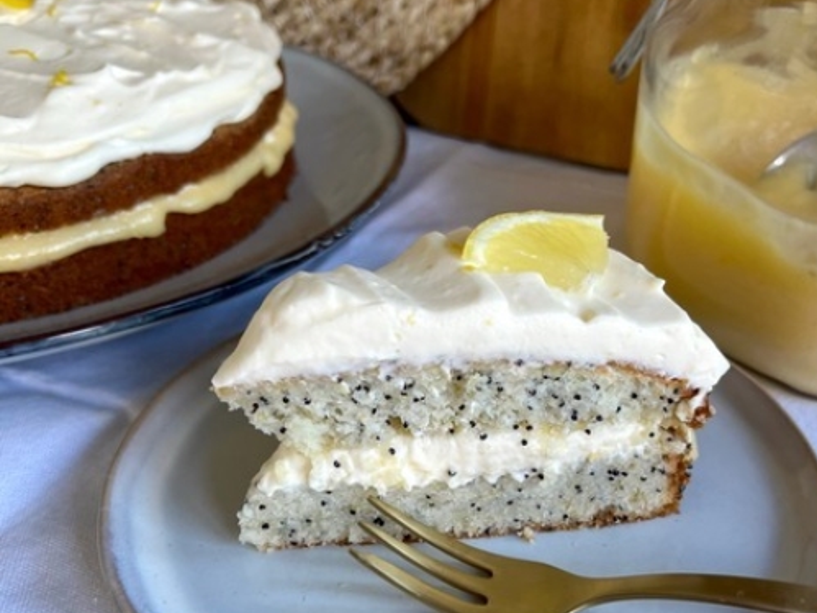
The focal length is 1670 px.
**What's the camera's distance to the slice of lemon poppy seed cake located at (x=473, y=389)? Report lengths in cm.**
38.4

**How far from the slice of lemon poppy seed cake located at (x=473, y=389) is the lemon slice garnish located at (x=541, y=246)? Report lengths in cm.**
3.7

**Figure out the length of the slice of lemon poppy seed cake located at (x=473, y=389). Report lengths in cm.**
11.6

